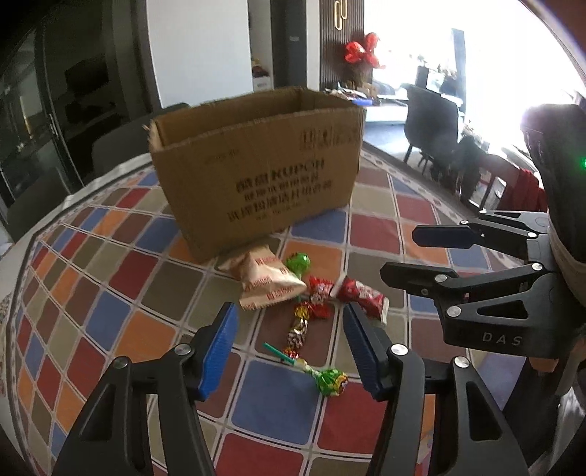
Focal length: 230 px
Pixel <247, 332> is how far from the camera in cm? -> 20.5 cm
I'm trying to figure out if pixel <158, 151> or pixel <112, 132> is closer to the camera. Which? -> pixel <158, 151>
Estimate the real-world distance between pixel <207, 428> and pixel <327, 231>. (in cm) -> 26.4 cm
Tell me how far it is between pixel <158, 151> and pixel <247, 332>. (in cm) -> 18.1 cm
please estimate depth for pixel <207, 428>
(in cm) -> 14.1 cm
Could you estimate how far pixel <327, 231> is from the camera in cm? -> 29.1 cm
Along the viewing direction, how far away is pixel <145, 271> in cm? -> 25.3 cm
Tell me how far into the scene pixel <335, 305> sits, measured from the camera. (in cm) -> 22.1 cm
